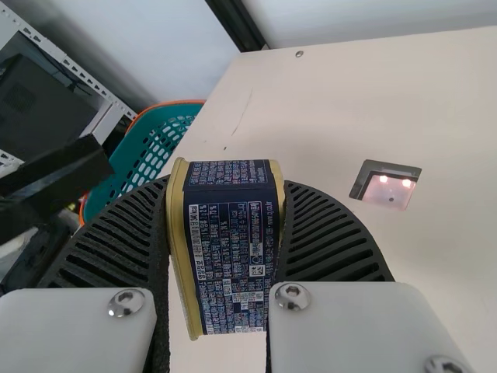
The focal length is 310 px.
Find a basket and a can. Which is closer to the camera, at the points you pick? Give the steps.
Basket: pixel (154, 134), depth ≈ 86.5 cm
Can: pixel (223, 203), depth ≈ 11.1 cm
Comparison: 11.1 < 86.5
Closer: can
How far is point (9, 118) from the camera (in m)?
1.006
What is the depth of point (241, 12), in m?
0.568
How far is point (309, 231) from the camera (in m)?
0.093
